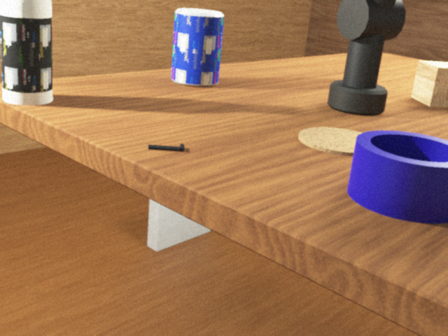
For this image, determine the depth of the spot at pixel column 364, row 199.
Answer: 48 cm
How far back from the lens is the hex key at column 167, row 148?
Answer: 57 cm
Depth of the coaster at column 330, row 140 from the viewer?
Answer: 65 cm
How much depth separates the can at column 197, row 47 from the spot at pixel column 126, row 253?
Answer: 125 cm
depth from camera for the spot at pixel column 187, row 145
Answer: 60 cm
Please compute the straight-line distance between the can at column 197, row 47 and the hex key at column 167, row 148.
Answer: 32 cm
